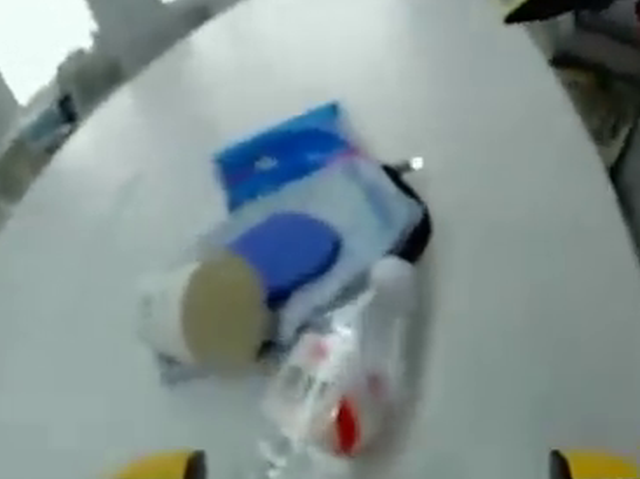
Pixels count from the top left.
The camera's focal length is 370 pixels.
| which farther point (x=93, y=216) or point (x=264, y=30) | point (x=264, y=30) |
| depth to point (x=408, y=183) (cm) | 32 |
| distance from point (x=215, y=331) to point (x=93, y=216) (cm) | 40 |
